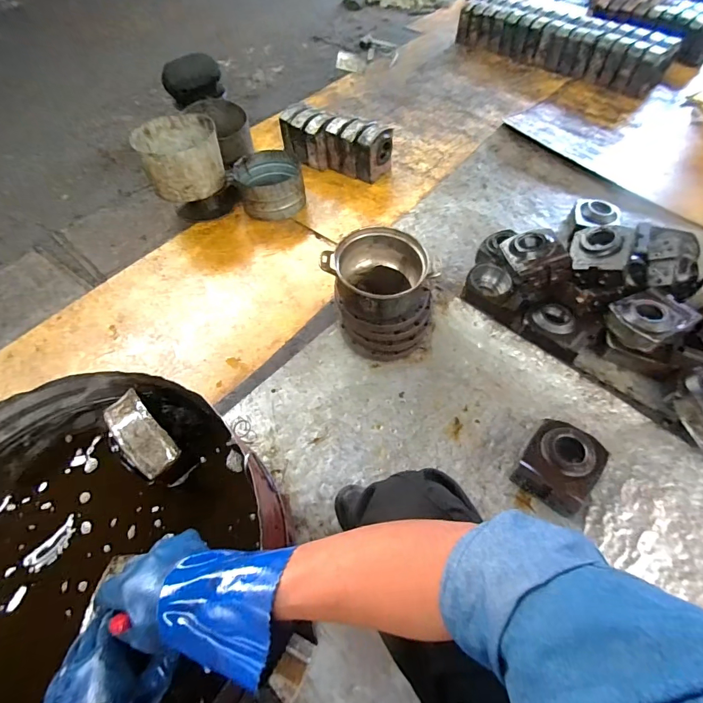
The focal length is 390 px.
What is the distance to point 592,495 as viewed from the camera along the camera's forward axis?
3.136 ft

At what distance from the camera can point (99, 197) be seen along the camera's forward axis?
1.721 metres

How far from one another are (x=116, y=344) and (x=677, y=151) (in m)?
2.683

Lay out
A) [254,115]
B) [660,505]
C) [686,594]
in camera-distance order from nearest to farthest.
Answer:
[686,594] < [660,505] < [254,115]

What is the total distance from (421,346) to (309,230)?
0.703m

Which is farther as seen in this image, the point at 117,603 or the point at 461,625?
the point at 117,603

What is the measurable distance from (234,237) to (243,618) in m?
1.450

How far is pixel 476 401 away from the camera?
43.85 inches

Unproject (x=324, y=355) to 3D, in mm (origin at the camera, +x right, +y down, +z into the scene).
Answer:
(-83, 12, 1187)

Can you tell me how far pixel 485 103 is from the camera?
217.5 cm

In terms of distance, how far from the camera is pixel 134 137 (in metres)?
1.483

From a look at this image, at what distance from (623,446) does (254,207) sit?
4.837ft

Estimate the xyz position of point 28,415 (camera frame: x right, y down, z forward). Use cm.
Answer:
(-59.1, 11.6, 71.8)

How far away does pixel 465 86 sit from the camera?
227.8cm

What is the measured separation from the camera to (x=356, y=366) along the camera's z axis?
1.158 meters

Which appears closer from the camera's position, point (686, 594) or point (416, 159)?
point (686, 594)

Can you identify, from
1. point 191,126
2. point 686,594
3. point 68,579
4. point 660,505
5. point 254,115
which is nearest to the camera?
point 68,579

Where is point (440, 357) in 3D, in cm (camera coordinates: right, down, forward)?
(26.9, 1.7, 118.5)

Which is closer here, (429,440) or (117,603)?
(117,603)

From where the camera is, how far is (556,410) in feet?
3.533

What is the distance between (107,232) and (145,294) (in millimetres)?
418

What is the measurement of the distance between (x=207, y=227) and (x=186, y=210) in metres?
0.120

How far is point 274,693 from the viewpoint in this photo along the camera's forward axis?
756mm
